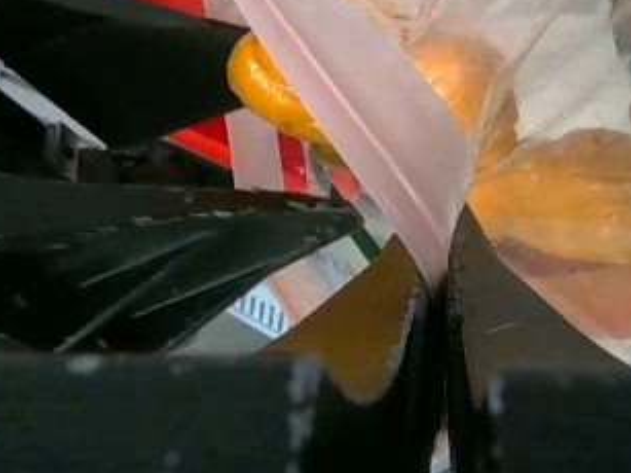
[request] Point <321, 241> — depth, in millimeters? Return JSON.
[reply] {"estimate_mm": 208}
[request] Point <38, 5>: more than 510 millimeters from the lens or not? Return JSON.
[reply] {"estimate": false}
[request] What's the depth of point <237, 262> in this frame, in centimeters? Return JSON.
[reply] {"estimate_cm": 20.5}
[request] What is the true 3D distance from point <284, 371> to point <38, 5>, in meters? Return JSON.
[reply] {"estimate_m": 0.191}
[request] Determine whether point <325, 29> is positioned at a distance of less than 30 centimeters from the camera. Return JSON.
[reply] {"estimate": true}
